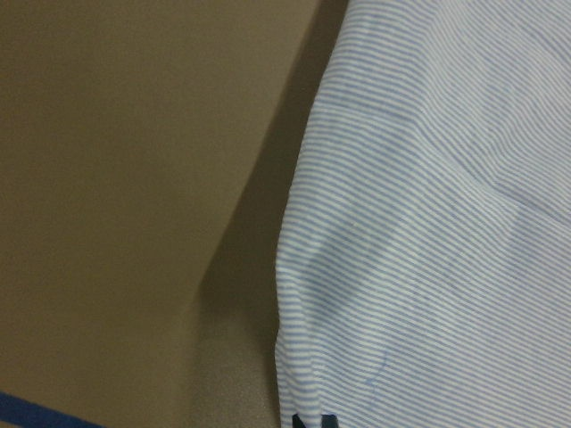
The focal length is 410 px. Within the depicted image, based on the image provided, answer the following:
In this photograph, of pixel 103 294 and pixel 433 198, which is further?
pixel 433 198

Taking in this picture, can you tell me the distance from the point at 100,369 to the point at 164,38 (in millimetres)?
133

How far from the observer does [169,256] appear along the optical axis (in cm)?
16.8

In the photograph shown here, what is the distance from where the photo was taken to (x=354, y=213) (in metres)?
0.177

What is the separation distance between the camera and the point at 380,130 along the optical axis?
0.582 feet

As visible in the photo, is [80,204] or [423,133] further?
[423,133]

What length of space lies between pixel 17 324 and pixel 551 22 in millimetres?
279

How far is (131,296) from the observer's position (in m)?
0.165

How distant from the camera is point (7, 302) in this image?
154mm

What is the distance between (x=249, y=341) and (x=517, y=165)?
0.153 meters

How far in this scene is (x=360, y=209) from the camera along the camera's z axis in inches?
7.01

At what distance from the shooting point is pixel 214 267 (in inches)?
6.81

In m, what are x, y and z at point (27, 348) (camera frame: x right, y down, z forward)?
(-0.098, 0.050, 0.156)

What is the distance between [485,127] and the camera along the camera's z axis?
0.642 ft

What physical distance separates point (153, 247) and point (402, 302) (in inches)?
4.35

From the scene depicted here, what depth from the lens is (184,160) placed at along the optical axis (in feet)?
0.553

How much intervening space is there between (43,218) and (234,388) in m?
0.103

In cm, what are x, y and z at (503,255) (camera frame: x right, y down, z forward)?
(10.6, 1.9, 20.2)

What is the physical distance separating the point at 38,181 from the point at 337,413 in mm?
155

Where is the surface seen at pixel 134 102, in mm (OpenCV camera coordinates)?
(-59, -45, 163)

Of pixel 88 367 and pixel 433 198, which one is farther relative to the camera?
pixel 433 198
